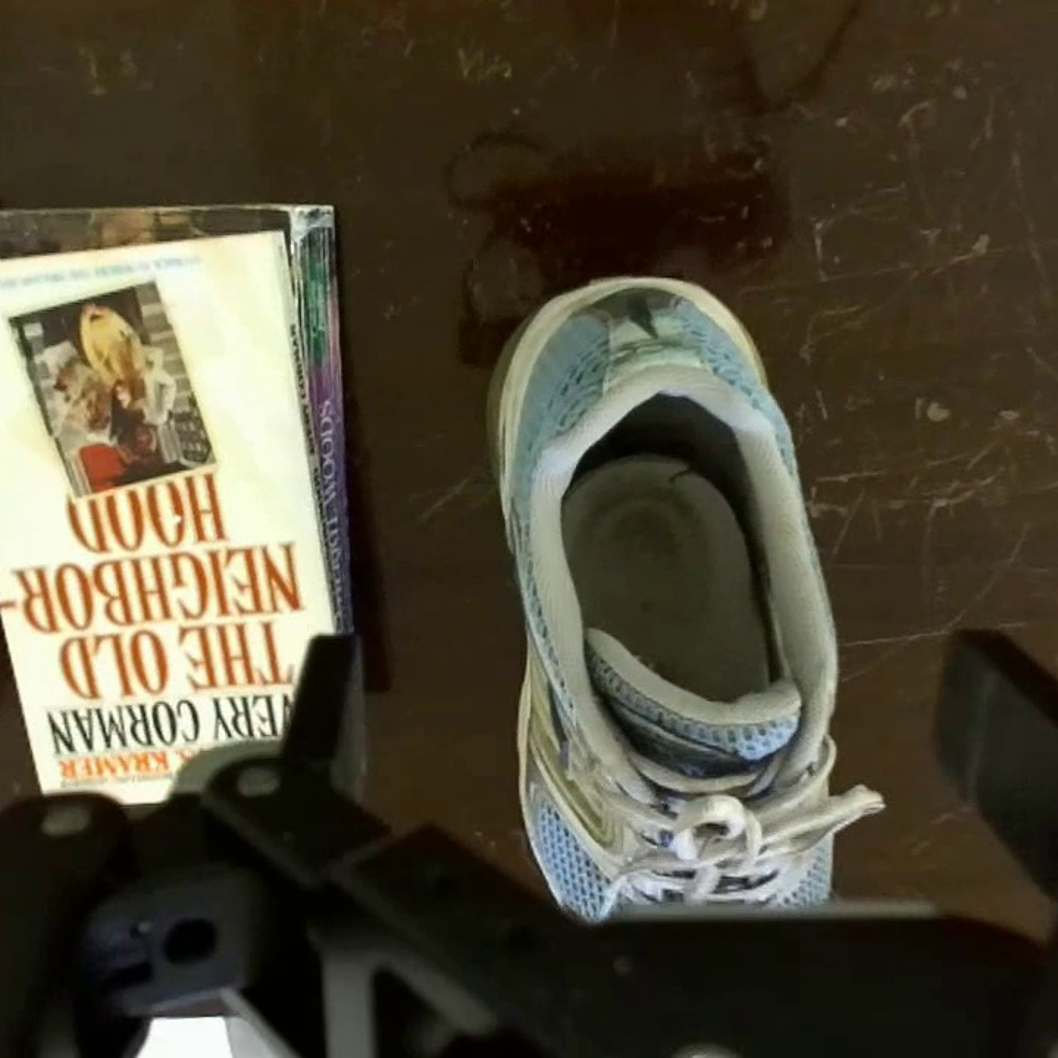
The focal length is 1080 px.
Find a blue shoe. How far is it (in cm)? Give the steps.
Position in the image: (679, 810)
Edge pixels: (529, 638), (817, 565)
Size in pixels = sqrt((817 - 529)**2 + (638 - 565)**2) = 297 px
Physical size ~ 7.5 cm
Distance = focal length * physical size / size in pixels = 1080 * 7.5 / 297 = 27.3 cm
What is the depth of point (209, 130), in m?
0.34
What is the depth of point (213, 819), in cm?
11.1
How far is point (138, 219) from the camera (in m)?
0.33
